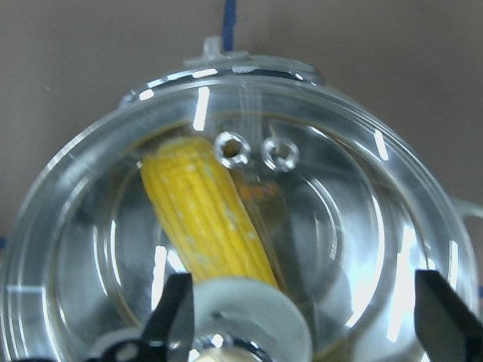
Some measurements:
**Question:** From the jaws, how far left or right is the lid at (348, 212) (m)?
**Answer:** Just about 0.037 m to the right.

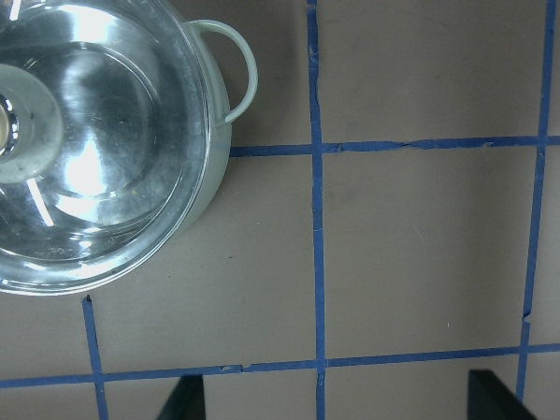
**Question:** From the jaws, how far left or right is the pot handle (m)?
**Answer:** Just about 0.082 m to the left.

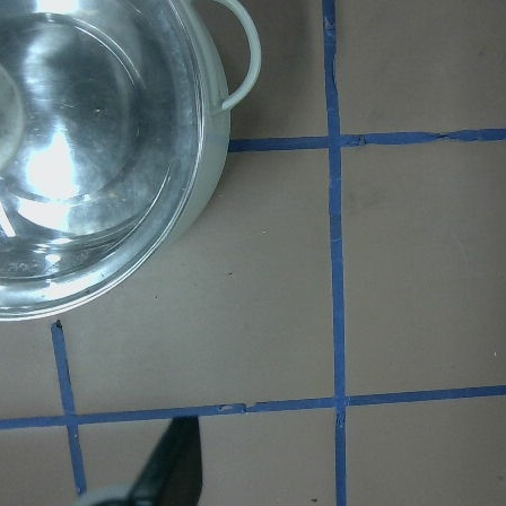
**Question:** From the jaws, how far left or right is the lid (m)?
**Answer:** Just about 0.183 m to the left.

